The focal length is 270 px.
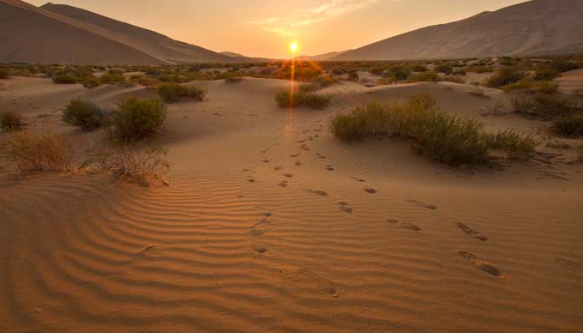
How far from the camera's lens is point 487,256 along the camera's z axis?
7.90 feet

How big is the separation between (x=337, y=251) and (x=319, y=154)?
12.4 feet

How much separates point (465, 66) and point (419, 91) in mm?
19935

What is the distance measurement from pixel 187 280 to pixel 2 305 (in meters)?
1.12

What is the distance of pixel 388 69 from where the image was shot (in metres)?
22.7

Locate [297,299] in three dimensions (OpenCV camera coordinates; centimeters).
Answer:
(5, 94, 187)

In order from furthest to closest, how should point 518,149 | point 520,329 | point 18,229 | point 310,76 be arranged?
point 310,76 > point 518,149 > point 18,229 > point 520,329

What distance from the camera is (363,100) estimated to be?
11011mm

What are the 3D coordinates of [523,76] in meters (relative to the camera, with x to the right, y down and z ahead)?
(11.79, -4.58, 13.68)

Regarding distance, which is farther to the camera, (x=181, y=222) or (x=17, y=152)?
(x=17, y=152)

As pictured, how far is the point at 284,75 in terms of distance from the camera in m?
20.9

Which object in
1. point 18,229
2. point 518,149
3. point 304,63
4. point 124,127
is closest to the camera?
point 18,229

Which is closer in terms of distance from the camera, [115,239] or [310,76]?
[115,239]

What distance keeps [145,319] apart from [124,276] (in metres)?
0.50

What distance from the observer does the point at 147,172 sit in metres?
4.00

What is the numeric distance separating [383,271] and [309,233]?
32.7 inches

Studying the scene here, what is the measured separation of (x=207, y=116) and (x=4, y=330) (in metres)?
8.78

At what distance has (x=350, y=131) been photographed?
6.52 metres

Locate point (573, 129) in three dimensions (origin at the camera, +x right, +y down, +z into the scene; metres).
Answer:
(6.68, -0.89, 6.36)

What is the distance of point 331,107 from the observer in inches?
431

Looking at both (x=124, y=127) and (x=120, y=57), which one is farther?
(x=120, y=57)

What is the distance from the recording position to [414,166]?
5.23m

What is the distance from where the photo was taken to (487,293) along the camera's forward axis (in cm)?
197
